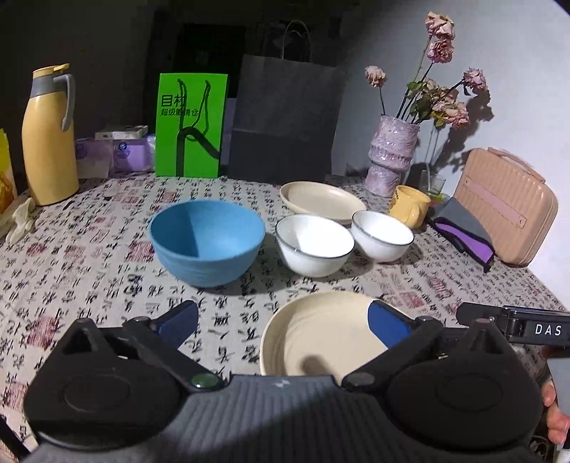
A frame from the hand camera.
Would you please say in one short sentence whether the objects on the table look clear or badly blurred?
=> The objects on the table look clear.
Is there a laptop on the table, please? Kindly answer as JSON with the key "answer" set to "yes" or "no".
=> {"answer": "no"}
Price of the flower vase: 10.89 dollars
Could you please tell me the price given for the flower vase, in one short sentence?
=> The flower vase is priced at 10.89 dollars.
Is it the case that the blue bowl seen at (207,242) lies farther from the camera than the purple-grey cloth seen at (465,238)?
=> no
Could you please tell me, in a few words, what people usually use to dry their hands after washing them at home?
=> A hand towel
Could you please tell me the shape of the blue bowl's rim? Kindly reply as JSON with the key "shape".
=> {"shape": "round"}
